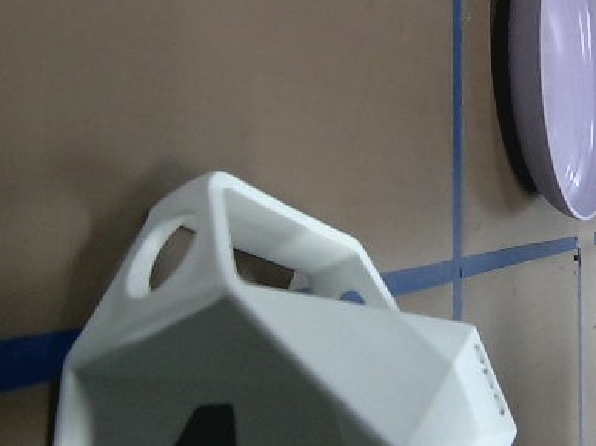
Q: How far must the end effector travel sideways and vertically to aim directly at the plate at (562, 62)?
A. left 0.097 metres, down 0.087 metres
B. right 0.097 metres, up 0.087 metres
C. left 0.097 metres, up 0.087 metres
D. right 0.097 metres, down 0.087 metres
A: B. right 0.097 metres, up 0.087 metres
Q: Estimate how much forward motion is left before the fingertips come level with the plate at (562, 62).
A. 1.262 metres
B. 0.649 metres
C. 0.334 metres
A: C. 0.334 metres
